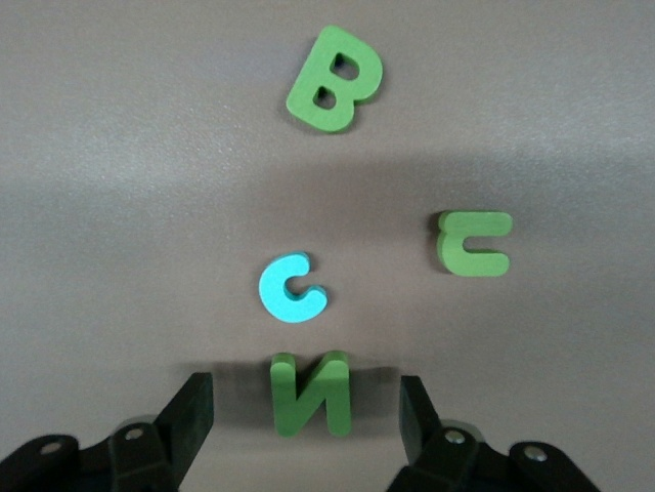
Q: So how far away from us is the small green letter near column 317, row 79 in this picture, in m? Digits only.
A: 0.131
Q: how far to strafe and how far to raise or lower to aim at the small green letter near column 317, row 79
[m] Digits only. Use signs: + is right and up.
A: (+0.006, +0.121)
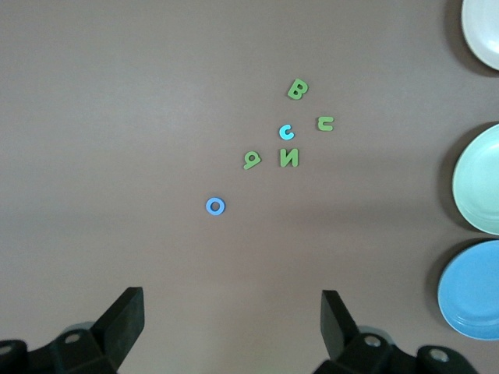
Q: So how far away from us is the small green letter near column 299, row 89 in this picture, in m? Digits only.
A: 0.503
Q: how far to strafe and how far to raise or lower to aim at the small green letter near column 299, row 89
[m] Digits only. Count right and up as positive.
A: (+0.088, +0.201)
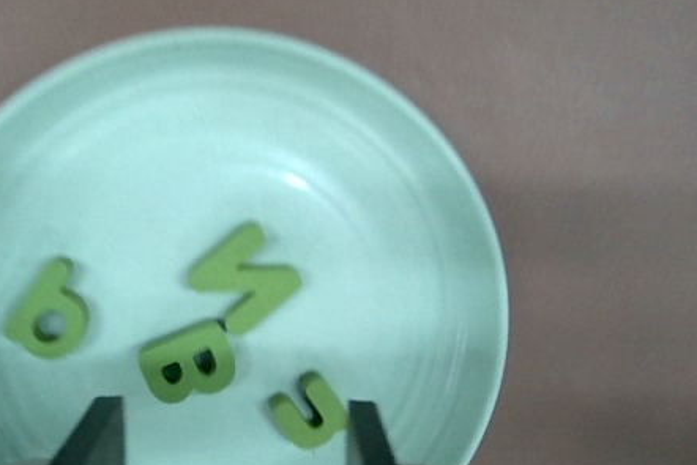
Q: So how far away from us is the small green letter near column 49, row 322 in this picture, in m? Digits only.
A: 0.208
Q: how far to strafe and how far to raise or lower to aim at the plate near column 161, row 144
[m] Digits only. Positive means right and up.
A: (-0.027, +0.082)
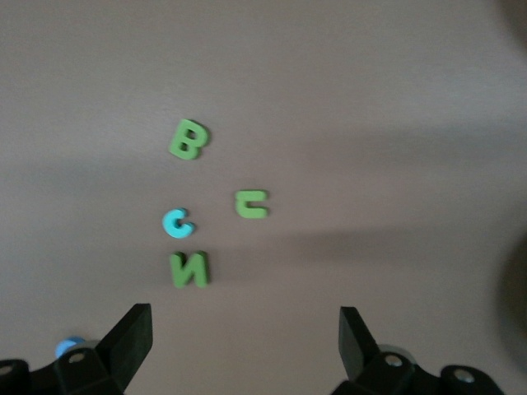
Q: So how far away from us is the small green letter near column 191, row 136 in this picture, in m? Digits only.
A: 0.269
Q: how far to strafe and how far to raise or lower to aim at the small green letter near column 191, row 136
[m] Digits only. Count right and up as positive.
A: (-0.053, +0.107)
